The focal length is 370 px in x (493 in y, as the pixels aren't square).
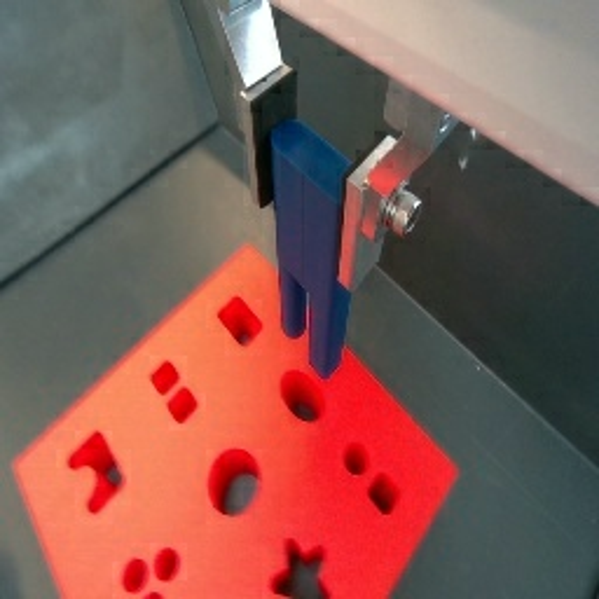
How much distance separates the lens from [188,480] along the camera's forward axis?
0.842 ft

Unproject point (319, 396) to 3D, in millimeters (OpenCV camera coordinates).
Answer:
(21, 58, 291)

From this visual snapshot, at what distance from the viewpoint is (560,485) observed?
0.296 meters

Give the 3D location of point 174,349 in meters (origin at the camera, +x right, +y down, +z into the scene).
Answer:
(-0.098, 0.032, 0.303)

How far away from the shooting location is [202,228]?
42.9 cm

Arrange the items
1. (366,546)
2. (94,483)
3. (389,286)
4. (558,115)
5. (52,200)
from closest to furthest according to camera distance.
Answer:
(558,115)
(366,546)
(94,483)
(389,286)
(52,200)

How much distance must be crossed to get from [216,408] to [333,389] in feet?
0.298

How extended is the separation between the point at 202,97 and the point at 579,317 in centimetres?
46.3

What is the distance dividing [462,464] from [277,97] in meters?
0.277

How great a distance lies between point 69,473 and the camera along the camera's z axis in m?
0.260

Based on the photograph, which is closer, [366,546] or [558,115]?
[558,115]

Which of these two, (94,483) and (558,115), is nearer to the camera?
(558,115)

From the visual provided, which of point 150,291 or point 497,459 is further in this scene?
point 150,291

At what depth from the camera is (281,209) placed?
0.148m

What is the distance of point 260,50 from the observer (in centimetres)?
12.7

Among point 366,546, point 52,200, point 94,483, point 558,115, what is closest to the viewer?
point 558,115

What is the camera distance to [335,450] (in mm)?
264

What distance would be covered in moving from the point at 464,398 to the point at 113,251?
0.388 meters

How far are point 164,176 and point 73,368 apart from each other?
0.695 feet

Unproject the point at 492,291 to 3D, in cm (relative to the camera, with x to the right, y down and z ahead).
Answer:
(17.2, -0.5, 31.2)

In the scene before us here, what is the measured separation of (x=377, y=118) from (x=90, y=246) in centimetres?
33.5

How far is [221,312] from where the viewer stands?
320mm

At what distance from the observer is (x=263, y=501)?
0.250 meters
